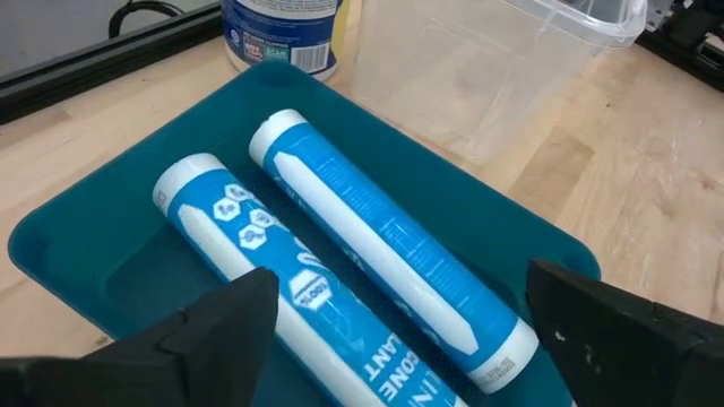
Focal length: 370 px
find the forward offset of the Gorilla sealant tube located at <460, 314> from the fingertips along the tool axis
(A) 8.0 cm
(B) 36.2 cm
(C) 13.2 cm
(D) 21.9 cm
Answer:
A
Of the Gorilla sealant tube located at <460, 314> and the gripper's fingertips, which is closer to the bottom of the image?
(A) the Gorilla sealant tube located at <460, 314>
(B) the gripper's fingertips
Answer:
A
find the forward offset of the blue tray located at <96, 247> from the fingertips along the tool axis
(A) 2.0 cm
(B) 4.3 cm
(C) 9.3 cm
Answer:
C
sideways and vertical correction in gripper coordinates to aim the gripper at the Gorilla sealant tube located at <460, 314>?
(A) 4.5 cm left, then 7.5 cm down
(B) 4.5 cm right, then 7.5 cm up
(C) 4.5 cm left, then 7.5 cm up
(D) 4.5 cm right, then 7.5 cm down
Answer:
D
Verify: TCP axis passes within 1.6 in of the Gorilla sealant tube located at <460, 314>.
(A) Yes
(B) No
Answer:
B
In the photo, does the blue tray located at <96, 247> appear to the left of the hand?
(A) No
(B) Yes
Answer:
B
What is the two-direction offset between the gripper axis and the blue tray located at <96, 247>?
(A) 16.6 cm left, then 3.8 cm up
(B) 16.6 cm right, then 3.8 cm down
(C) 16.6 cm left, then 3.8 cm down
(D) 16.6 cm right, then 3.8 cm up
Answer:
C
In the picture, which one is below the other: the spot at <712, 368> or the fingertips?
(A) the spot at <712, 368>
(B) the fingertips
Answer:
A
